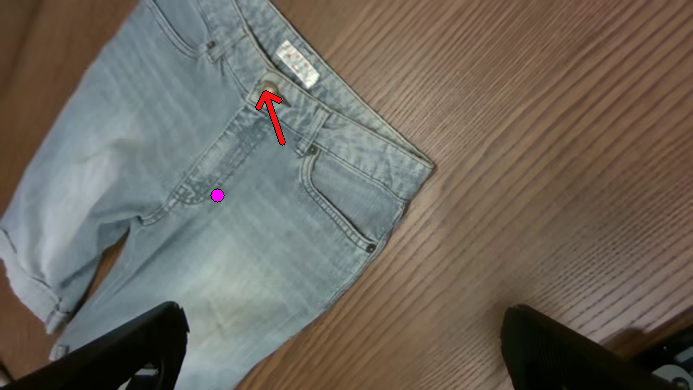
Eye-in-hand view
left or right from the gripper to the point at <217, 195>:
left
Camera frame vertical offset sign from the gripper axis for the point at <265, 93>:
up
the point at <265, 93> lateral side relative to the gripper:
left
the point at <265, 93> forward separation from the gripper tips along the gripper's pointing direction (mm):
303
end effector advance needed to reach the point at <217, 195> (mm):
287
